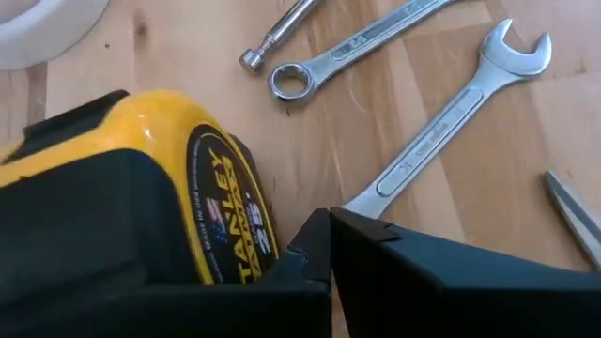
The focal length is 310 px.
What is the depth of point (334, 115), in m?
0.135
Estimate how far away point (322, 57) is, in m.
0.139
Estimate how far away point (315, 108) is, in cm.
13.6
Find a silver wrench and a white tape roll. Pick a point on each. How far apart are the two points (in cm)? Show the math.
Silver wrench: pixel (314, 70), depth ≈ 13.7 cm
White tape roll: pixel (49, 28), depth ≈ 14.4 cm
Gap across the image ≈ 12.9 cm
Depth gap = 14.4 − 13.7 = 0.7 cm
Distance = √(gap across the image² + depth gap²) = √(12.9² + 0.7²) = 12.9 cm
